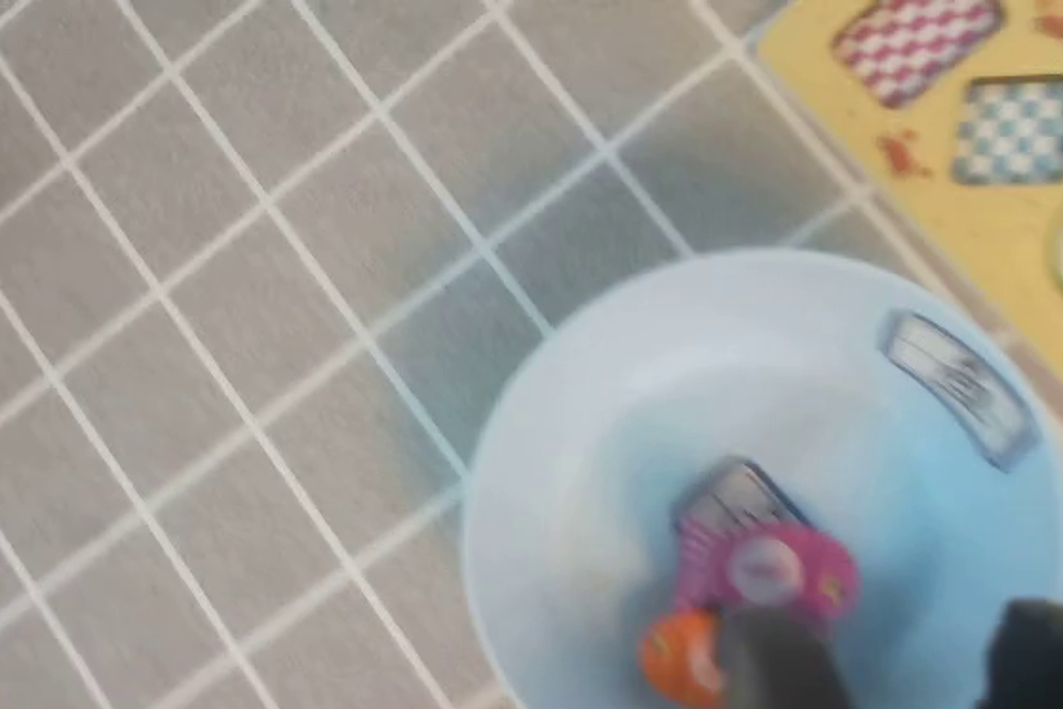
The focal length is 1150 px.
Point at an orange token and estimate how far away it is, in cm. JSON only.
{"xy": [677, 647], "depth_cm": 26.5}
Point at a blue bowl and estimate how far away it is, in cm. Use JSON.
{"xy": [812, 365], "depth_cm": 27.3}
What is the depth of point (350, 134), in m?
0.31
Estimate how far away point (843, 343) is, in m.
0.26
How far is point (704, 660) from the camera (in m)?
0.26
